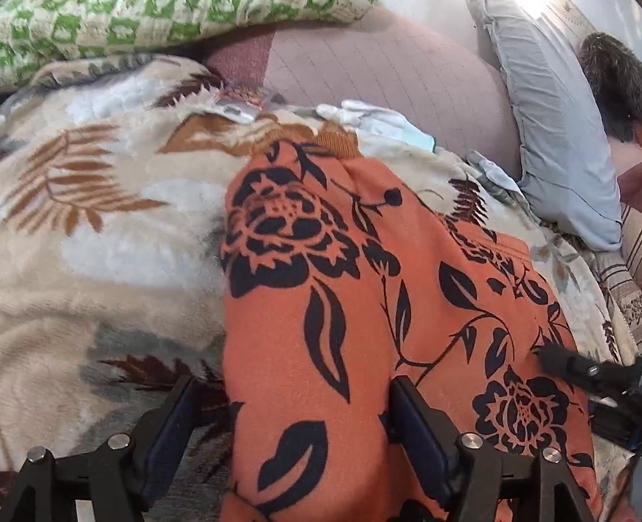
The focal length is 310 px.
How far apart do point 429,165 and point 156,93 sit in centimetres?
35.3

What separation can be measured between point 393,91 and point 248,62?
207 mm

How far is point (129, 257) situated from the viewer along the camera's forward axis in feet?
0.529

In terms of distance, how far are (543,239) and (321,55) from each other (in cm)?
42.8

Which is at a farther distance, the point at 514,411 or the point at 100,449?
the point at 514,411

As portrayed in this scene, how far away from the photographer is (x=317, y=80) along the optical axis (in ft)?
1.231

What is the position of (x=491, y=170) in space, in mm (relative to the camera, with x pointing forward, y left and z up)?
(408, -264, 146)

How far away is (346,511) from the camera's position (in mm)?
63

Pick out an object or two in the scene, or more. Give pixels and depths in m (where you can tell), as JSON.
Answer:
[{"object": "green-checked pillow", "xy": [152, 12]}, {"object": "pink quilted cushion", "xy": [381, 66], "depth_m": 0.373}, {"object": "cream leaf-print blanket", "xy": [67, 256], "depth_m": 0.143}, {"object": "grey pillow", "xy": [555, 121]}]

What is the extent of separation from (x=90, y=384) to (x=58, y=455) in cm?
4.1

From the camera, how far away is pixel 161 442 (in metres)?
0.065

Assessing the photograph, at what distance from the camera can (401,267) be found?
0.474ft

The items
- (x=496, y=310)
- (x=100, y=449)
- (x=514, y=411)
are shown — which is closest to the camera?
(x=100, y=449)

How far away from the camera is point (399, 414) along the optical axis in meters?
0.092

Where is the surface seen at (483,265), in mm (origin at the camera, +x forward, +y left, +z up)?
(176, -104, 0)

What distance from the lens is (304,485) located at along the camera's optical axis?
6.5cm

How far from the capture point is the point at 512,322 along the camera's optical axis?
0.507 feet

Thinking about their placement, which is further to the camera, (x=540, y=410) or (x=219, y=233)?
(x=219, y=233)
